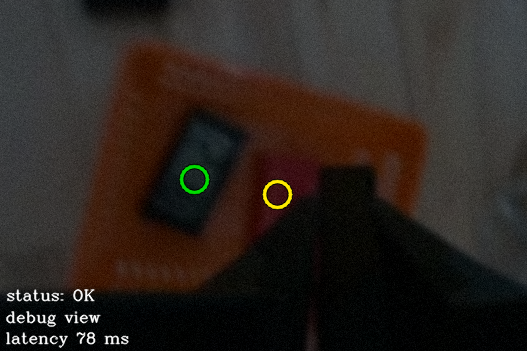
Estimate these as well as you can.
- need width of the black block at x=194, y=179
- 0.032m.
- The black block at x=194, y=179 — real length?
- 0.059m.
